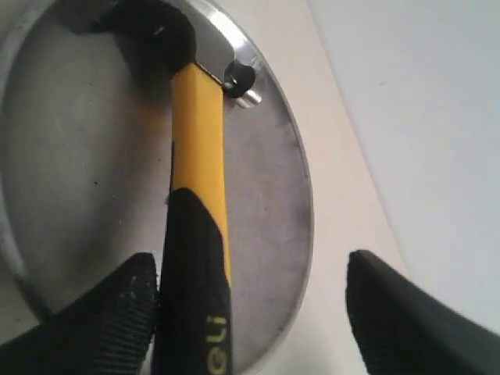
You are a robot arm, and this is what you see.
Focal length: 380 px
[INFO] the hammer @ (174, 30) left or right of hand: left
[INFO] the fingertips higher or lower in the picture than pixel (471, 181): lower
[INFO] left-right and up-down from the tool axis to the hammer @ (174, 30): left: 35 millimetres and up: 73 millimetres
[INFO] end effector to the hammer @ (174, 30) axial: 89 millimetres
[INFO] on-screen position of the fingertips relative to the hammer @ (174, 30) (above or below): below
